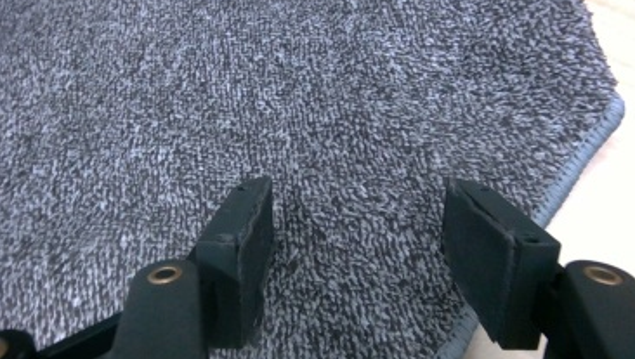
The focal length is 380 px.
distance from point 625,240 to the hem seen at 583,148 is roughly 0.03 metres
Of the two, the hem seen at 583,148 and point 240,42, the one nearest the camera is the hem seen at 583,148.
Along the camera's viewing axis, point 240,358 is 0.09 metres out.
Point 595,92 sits 0.10 metres from the camera.
